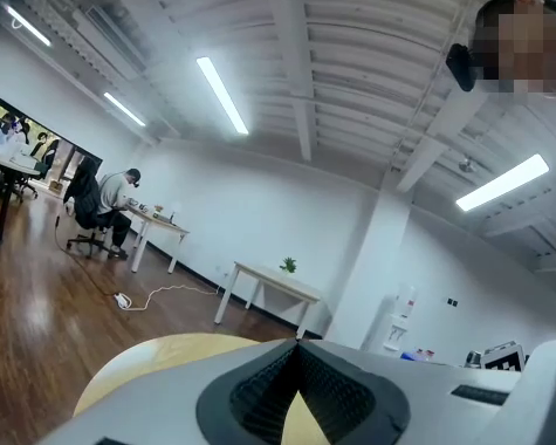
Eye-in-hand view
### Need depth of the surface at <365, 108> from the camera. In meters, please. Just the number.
1.79

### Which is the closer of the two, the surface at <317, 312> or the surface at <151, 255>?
surface at <317, 312>

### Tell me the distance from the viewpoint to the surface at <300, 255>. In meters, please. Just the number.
2.56

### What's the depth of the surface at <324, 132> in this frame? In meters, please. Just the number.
2.48

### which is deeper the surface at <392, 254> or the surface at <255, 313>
surface at <255, 313>

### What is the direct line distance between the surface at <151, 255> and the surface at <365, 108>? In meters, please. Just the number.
3.91

